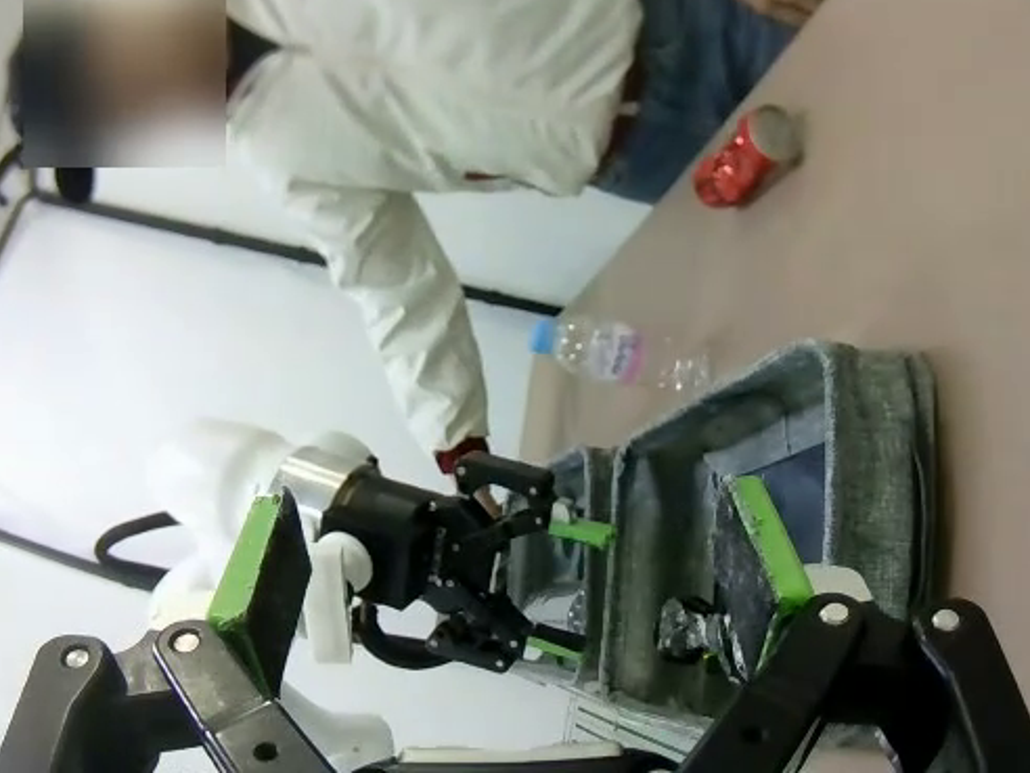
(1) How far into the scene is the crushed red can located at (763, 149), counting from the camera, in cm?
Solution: The camera is 58.4 centimeters from the crushed red can located at (763, 149).
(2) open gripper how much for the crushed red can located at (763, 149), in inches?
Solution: I'd put it at 1.8 inches.
